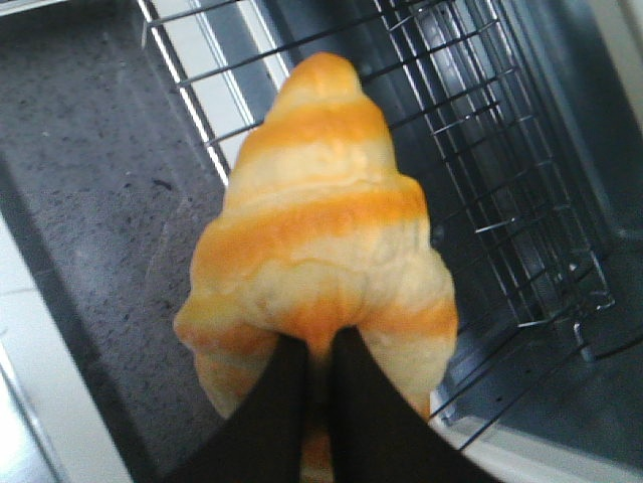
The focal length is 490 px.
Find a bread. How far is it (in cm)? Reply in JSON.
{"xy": [315, 249], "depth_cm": 11.1}
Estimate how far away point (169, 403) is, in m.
0.232
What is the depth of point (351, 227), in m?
0.114
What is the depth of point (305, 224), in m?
0.113
